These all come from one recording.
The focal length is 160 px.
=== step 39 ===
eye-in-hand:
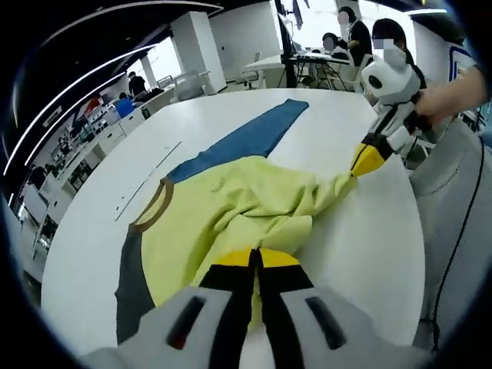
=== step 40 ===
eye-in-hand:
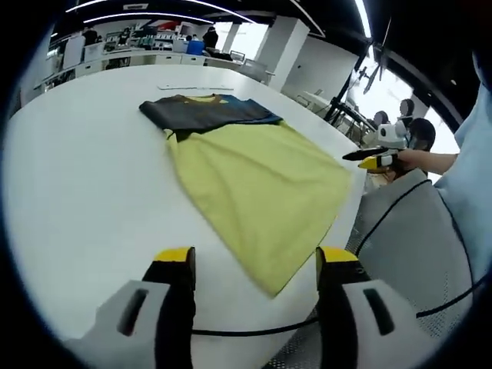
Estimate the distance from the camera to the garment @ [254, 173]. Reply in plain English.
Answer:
Depth: 23.1 centimetres.
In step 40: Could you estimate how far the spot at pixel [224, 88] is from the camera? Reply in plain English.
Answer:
About 54.3 centimetres.
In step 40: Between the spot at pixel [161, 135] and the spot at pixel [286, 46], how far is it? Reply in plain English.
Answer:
Somewhere around 448.4 centimetres.
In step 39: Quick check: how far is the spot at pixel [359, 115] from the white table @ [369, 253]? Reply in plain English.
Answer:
Estimated: 39.2 centimetres.
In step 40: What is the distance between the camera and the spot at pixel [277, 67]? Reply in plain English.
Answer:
The camera is 347.3 centimetres from the spot at pixel [277, 67].
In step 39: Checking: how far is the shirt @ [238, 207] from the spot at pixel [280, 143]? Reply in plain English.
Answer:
approx 17.7 centimetres
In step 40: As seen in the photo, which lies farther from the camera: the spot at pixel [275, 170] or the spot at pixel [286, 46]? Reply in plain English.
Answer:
I'd go with the spot at pixel [286, 46].
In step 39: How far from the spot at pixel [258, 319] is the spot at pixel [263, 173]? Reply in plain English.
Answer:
approx 20.0 centimetres
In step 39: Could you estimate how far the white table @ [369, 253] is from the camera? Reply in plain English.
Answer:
I'd estimate 14.4 centimetres.
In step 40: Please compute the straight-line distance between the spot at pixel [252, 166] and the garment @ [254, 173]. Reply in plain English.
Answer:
Around 1.4 centimetres.
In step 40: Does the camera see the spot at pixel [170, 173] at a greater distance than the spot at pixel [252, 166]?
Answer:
No.
